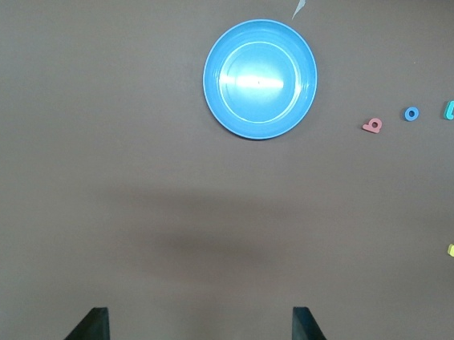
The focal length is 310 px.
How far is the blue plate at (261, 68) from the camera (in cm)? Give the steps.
Real size ≈ 19.5 cm
Opposite edges: (218, 120), (301, 38)
Size in pixels = √((301 - 218)² + (120 - 38)²) = 117 px
Depth = focal length · real size / size in pixels = 310 · 19.5 / 117 = 51.7 cm
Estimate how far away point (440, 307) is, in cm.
65.6
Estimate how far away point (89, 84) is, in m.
0.56
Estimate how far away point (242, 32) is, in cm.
52.5
